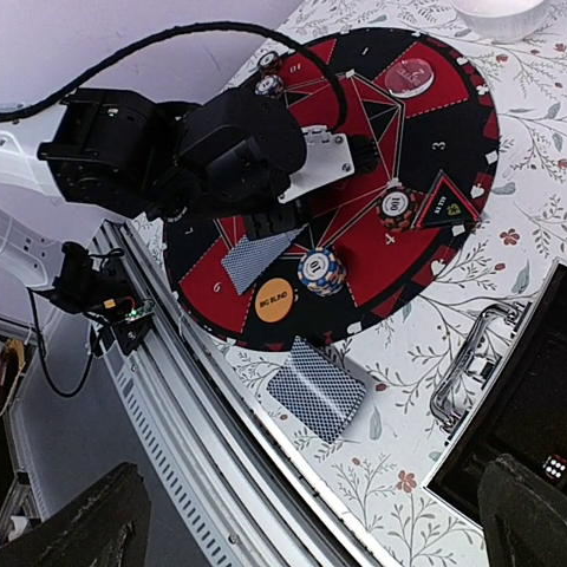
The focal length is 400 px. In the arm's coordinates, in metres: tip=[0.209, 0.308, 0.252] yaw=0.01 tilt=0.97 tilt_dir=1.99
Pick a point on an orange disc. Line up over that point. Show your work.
Orange disc: at (274, 300)
Going straight down, the gripper lands at: (461, 453)
Gap right in the image ≈ -0.180 m
Gap up in the image ≈ 0.166 m
Image right, in the arm's axes = (cos(yaw), sin(yaw)) = (cos(0.01), sin(0.01)) = (1.000, 0.010)
Image up, in the arm's axes = (-sin(yaw), cos(yaw)) = (-0.010, 1.000)
Move = gap right × image right + gap up × image up = -0.180 × (1.000, 0.010) + 0.166 × (-0.010, 1.000) = (-0.182, 0.164) m
Target = tip + move = (0.209, 0.308) + (-0.182, 0.164) = (0.027, 0.472) m
Distance to move = √((-0.182)² + 0.164²) = 0.245 m
Lined up to begin with (within 0.02 m)? 0.245 ≥ 0.02, so no
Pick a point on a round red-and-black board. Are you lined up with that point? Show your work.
Round red-and-black board: at (442, 129)
Going straight down, the gripper lands at: (461, 453)
Gap right in the image ≈ 0.029 m (measured parallel to the ground, though from here the point appears left of the landing spot)
Gap up in the image ≈ 0.314 m
Image right, in the arm's axes = (cos(yaw), sin(yaw)) = (cos(0.01), sin(0.01)) = (1.000, 0.010)
Image up, in the arm's axes = (-sin(yaw), cos(yaw)) = (-0.010, 1.000)
Move = gap right × image right + gap up × image up = 0.029 × (1.000, 0.010) + 0.314 × (-0.010, 1.000) = (0.026, 0.314) m
Target = tip + move = (0.209, 0.308) + (0.026, 0.314) = (0.235, 0.622) m
Distance to move = √(0.026² + 0.314²) = 0.315 m
Lined up (within 0.02 m)? 0.315 ≥ 0.02, so no
